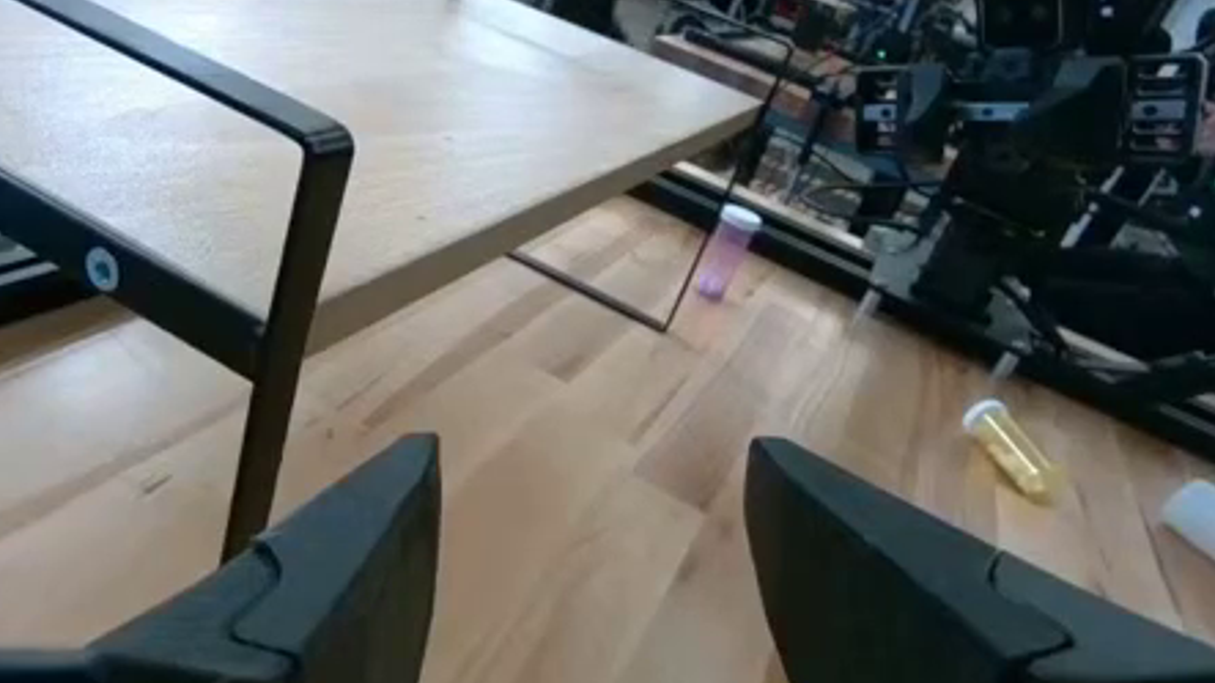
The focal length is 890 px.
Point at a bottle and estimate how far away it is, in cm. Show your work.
Position in the image: (991, 426)
Edges: (975, 407), (1051, 494)
Size in the image = √((1051 − 975)² + (494 − 407)²) = 116 px
Physical size ≈ 6.4 cm
Depth = focal length × physical size ÷ size in the image = 890 × 6.4 ÷ 116 = 49.1 cm
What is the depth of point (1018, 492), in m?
0.501
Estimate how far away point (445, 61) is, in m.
0.330
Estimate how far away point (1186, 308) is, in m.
0.627
